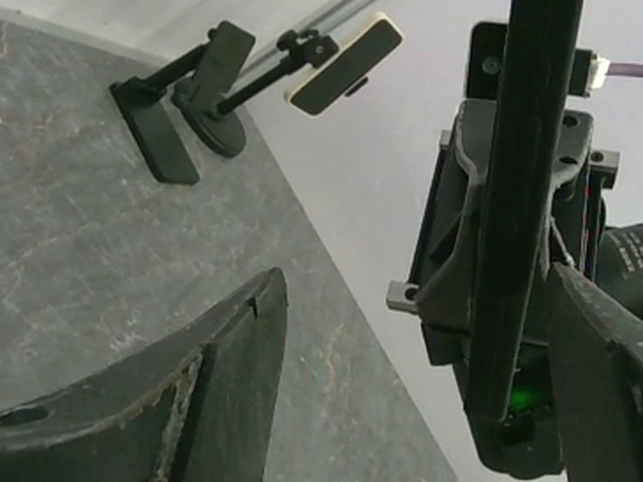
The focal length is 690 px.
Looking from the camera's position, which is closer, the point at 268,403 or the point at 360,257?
the point at 268,403

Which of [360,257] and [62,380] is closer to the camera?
[62,380]

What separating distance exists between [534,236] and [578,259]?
0.410ft

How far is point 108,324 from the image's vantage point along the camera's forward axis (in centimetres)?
53.2

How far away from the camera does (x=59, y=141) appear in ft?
1.959

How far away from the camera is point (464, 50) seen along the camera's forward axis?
936 millimetres

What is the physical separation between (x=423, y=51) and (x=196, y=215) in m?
0.430

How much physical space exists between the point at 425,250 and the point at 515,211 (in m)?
0.144

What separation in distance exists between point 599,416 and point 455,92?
35.07 inches

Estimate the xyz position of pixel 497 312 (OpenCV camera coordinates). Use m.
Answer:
(0.042, 0.017, 0.162)

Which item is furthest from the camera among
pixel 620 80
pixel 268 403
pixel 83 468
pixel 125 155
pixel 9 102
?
pixel 620 80

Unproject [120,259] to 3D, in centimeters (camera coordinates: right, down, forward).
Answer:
(-15.8, 1.4, 58.4)

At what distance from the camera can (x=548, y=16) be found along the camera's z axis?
0.115 metres

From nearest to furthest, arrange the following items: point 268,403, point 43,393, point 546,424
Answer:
point 268,403
point 546,424
point 43,393

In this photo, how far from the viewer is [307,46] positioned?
78.9 cm

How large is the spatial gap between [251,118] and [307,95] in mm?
222

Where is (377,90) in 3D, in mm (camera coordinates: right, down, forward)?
(81, -217, 981)

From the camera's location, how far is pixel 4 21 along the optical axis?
2.032ft

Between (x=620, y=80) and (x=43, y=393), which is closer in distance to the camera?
(x=43, y=393)

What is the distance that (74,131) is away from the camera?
62.1 centimetres

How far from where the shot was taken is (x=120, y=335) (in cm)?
53.7

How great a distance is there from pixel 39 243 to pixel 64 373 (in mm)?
99

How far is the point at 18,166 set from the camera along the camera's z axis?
54.0 cm
